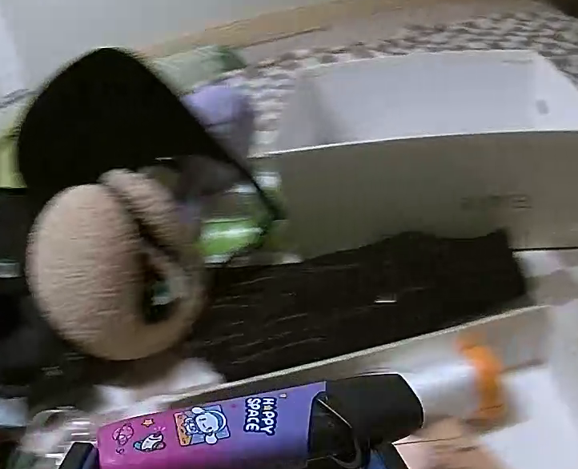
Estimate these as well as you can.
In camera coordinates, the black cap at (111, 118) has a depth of 0.390 metres.
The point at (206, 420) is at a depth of 0.110 metres.
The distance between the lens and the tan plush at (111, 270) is 0.350 metres.
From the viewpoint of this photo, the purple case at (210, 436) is 0.107 metres away.
